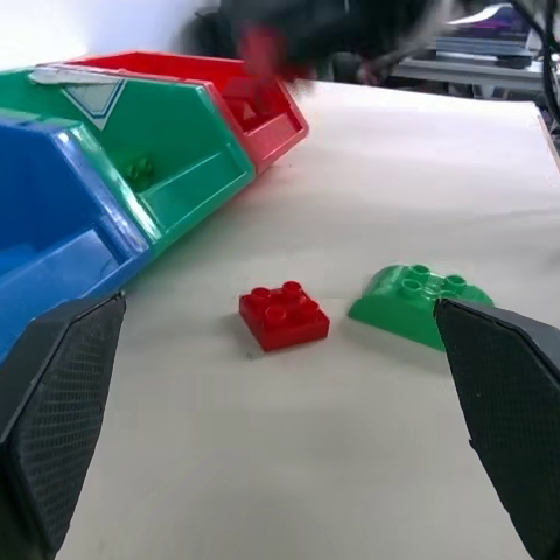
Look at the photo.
1. Does the small red block @ (285, 317) fit in 2.7 inches of space side to side? (yes/no)
Yes.
